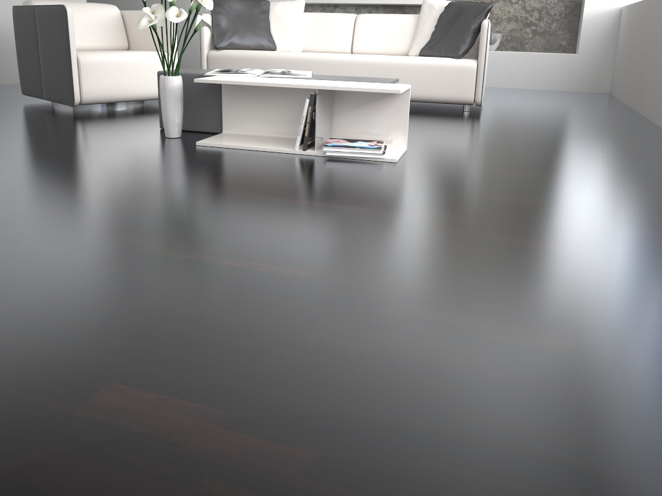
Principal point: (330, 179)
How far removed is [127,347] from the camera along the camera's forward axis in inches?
39.2

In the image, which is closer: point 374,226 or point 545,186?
point 374,226

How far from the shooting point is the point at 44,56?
145 inches

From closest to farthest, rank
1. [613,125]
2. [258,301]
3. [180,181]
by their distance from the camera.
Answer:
[258,301]
[180,181]
[613,125]

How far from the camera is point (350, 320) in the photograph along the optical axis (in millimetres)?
1108

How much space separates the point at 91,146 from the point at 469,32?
8.91 ft

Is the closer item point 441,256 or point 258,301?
point 258,301

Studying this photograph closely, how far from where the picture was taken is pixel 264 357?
3.20 feet

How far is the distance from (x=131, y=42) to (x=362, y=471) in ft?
13.5

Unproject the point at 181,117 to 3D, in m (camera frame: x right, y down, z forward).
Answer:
(-0.75, -0.32, 2.88)

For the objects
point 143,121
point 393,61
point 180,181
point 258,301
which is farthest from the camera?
point 393,61

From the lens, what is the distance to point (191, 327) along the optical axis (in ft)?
3.50

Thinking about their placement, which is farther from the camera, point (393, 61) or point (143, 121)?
point (393, 61)

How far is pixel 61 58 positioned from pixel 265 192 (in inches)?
89.3

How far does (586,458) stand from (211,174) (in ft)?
5.52

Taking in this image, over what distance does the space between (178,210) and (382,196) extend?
0.68 m

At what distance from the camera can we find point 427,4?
465 centimetres

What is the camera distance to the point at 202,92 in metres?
3.00

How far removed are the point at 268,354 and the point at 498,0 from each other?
6157 millimetres

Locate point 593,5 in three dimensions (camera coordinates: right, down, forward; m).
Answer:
(2.68, -1.78, 5.81)

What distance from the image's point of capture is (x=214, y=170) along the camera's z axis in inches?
88.9

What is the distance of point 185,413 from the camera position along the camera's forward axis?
828 mm

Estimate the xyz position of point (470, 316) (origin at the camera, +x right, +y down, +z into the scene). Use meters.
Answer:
(0.28, 0.27, 1.14)
